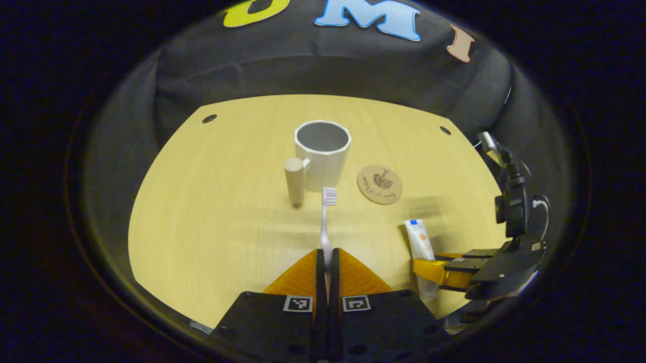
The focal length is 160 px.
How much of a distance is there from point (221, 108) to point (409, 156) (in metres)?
0.675

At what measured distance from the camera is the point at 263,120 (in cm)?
40.9

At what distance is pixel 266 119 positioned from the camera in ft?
1.348

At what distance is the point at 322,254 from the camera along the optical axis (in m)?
0.128

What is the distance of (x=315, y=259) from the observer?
0.393 ft

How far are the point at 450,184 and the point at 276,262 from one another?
436 millimetres

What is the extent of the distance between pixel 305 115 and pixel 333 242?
1.293 feet

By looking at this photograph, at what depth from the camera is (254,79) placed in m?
0.456

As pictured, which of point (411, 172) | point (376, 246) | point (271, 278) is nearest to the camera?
point (271, 278)

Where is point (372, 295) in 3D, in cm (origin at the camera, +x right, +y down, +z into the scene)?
(2.6, 6.8, 6.2)

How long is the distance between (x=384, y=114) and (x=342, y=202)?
403mm

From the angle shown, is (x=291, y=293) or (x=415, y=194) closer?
(x=291, y=293)

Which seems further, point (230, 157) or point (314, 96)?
point (314, 96)

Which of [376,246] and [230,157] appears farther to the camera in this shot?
[230,157]

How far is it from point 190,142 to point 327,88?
0.526 metres

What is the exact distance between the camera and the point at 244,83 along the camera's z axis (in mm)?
468

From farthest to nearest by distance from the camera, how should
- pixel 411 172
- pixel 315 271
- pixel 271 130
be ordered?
pixel 271 130 → pixel 411 172 → pixel 315 271

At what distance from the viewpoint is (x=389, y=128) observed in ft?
1.378

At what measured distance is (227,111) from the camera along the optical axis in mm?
449

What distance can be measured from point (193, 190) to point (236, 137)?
0.622ft

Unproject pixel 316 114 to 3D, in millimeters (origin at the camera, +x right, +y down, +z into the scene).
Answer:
(-21, -235, 435)

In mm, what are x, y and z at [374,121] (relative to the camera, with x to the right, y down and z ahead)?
(154, -213, 433)

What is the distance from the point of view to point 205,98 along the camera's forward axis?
49.2cm
